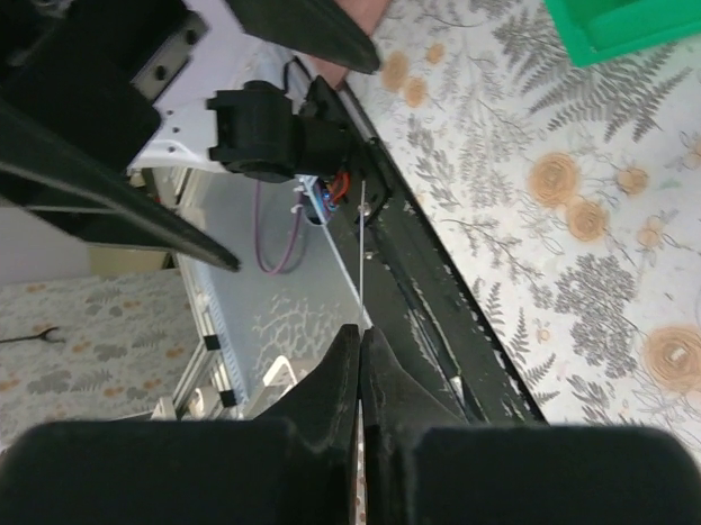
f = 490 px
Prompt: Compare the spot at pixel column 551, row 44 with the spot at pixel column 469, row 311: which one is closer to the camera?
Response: It's the spot at pixel column 551, row 44.

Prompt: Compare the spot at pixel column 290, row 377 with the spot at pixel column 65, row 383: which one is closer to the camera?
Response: It's the spot at pixel column 290, row 377.

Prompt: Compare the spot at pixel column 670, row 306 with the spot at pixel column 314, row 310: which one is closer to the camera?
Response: It's the spot at pixel column 670, row 306.

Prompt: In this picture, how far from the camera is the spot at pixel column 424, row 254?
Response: Roughly 18.1 in from the viewpoint.

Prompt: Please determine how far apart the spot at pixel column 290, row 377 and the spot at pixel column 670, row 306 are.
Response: I'd say 14.9 in.

